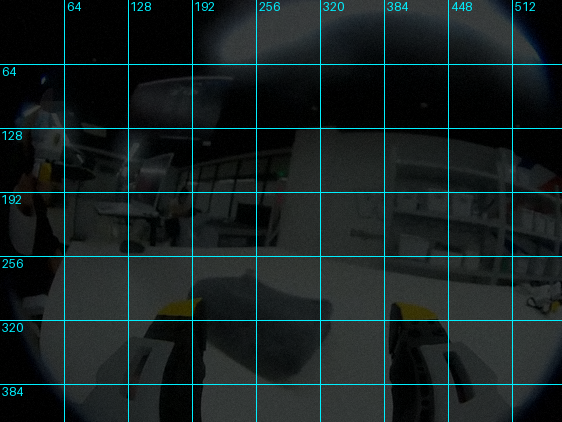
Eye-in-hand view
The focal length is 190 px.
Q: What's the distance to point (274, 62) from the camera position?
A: 177.7 centimetres.
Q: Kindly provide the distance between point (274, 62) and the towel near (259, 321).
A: 265.9 centimetres.
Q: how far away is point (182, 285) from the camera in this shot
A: 35.4 centimetres.
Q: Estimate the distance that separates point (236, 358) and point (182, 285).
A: 25.2 centimetres.
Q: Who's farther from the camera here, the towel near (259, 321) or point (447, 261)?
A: Point (447, 261).
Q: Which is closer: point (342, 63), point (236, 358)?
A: Point (236, 358).
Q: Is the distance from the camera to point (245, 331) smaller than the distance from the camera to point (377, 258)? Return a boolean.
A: True
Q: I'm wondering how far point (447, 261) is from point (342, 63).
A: 268.9 centimetres.
